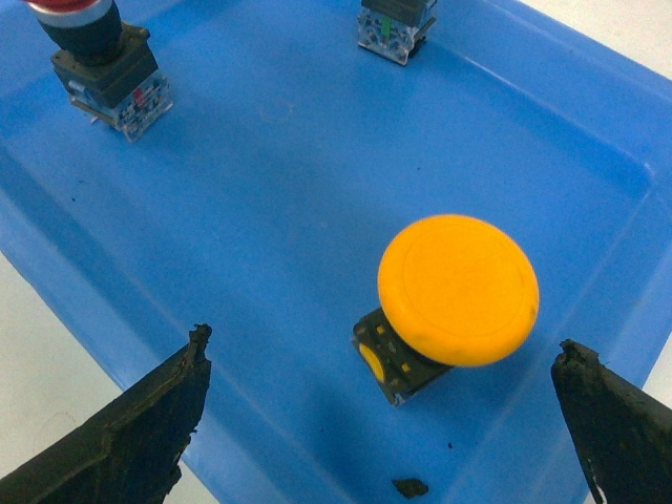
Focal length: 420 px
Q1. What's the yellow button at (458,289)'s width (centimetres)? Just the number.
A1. 3.7

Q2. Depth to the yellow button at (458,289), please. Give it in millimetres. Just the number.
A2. 95

